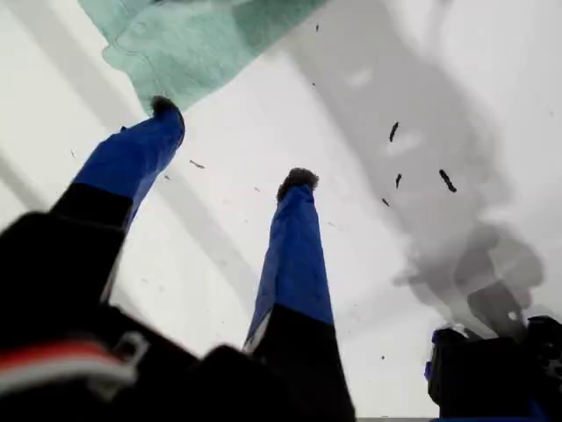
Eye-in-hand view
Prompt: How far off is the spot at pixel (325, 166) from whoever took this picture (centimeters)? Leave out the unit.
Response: 24.3

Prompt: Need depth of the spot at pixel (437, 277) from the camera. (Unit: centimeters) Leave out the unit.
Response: 25.4

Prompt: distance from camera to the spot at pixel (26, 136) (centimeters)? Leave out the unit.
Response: 32.9

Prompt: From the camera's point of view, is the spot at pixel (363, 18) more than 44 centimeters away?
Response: no

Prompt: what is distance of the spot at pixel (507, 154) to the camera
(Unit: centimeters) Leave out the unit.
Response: 20.3

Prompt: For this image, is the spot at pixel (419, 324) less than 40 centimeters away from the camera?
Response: yes

